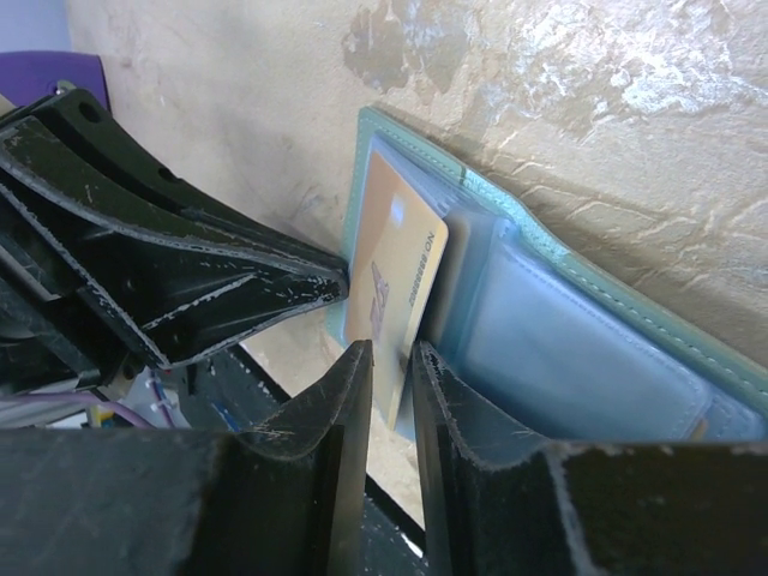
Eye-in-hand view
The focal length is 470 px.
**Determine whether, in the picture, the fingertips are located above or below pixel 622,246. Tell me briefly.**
The fingertips appear below pixel 622,246 in the picture.

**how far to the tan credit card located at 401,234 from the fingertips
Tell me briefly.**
Roughly 1.5 in.

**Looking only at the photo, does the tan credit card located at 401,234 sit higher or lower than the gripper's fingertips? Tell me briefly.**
The tan credit card located at 401,234 is higher in the photo.

